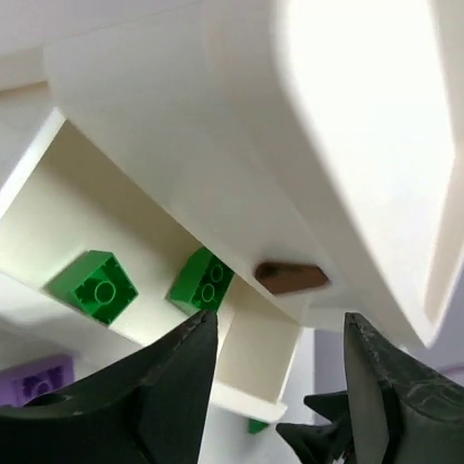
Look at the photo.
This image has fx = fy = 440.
- Along the camera's left-right direction, which way would the purple brick near (15, 385) have to move to get closer to the green lego near (94, 283): right or left?
- right
- If the wrist camera were aimed at the green lego near (94, 283), which way should it pan to aim at the purple brick near (15, 385), left or right?
- left
